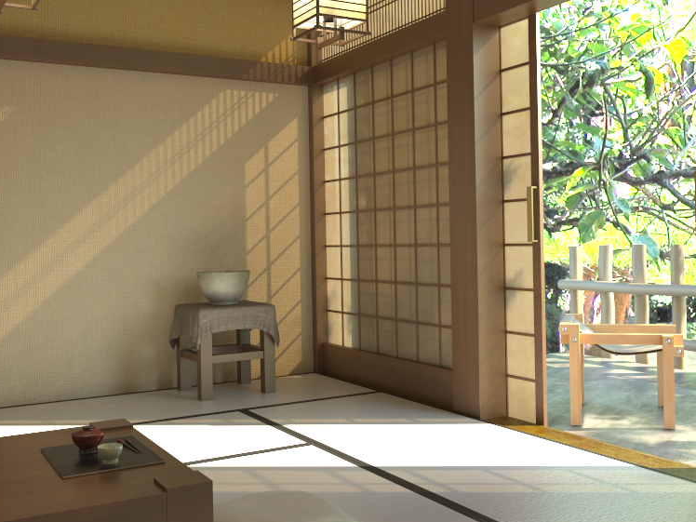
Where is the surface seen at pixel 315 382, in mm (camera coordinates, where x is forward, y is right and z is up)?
(5933, -226, -868)

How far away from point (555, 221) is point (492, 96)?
6.08 metres

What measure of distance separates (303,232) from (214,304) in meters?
1.10

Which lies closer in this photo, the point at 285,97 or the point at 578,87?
the point at 285,97

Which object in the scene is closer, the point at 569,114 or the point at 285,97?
the point at 285,97

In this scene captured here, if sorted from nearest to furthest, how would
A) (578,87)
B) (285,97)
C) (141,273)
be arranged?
(141,273) < (285,97) < (578,87)

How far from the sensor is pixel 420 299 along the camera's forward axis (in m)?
5.29

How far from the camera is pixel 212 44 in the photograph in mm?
6054

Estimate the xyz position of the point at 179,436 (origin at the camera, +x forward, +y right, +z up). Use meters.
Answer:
(4.41, -0.88, -0.92)

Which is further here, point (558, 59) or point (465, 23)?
point (558, 59)

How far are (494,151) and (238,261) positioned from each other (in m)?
2.33

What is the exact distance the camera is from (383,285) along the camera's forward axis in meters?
5.69

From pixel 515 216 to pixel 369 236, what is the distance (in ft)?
4.78

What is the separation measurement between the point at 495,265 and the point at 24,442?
2.68 m

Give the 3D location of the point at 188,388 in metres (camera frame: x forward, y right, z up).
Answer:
(5.79, -1.10, -0.88)

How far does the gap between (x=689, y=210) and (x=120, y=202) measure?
6831mm

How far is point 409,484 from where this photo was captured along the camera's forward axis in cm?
343

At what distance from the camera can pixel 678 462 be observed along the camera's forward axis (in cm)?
365

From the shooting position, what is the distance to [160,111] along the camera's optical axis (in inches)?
232

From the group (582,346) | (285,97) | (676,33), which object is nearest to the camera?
(582,346)

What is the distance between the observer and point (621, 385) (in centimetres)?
608

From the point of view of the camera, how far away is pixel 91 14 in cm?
565

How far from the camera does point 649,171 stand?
32.3 ft
